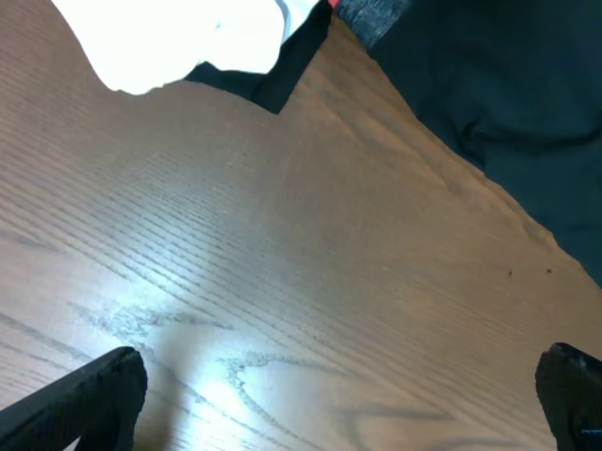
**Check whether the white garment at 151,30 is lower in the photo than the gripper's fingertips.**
No.

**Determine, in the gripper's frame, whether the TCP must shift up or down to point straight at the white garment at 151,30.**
For pointing at the white garment at 151,30, the required vertical shift in the gripper's own frame is up.

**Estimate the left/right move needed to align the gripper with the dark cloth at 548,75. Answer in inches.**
The lateral shift required before the jaws line up with the dark cloth at 548,75 is 6.7 inches right.

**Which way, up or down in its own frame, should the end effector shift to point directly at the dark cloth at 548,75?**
In the gripper's frame, the vertical direction toward the dark cloth at 548,75 is up.

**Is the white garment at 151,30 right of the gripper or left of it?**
For alignment with the white garment at 151,30, the direction of travel is left.

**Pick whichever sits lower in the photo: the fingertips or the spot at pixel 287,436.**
In the photo, the spot at pixel 287,436 appears lower than the fingertips.

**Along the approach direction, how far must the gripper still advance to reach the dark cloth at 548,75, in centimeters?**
For the fingertips to be even with the dark cloth at 548,75, the arm must advance 29.2 centimeters.

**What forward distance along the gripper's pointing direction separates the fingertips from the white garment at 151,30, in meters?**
Ignoring sideways offset, the white garment at 151,30 is ahead of the fingertips along the tool axis by 0.202 meters.

